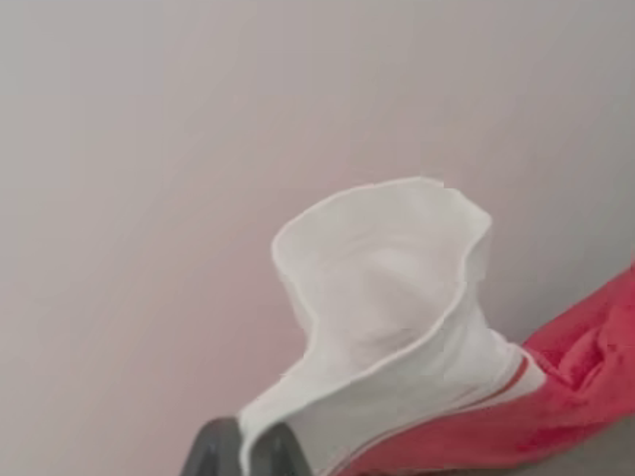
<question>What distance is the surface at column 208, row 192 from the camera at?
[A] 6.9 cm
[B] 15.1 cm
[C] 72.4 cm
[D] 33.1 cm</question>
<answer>D</answer>
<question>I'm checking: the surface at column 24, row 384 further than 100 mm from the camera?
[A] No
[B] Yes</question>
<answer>B</answer>
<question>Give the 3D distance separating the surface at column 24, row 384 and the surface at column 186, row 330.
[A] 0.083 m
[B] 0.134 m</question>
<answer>A</answer>
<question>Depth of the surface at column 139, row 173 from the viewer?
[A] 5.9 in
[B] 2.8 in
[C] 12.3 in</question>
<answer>C</answer>
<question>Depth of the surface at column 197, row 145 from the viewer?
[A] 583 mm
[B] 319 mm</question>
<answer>B</answer>
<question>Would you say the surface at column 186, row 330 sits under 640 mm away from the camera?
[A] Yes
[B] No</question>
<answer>A</answer>
